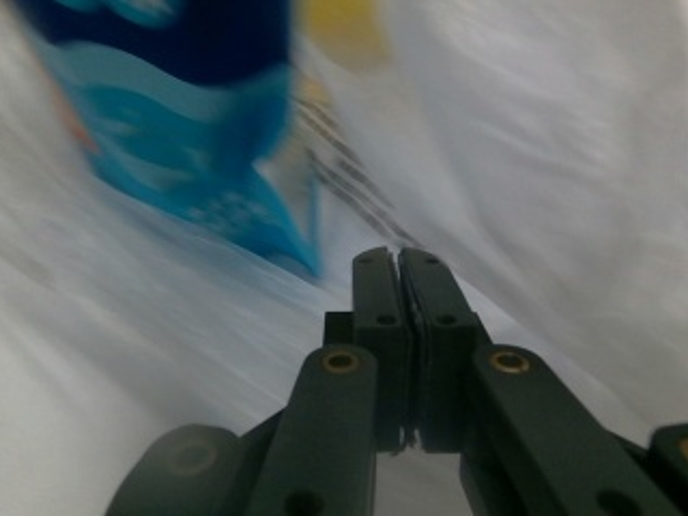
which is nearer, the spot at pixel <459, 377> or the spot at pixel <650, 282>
spot at pixel <459, 377>
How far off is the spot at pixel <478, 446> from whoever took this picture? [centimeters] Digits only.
6.9
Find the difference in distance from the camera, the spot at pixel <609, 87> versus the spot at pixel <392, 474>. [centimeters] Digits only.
9.1
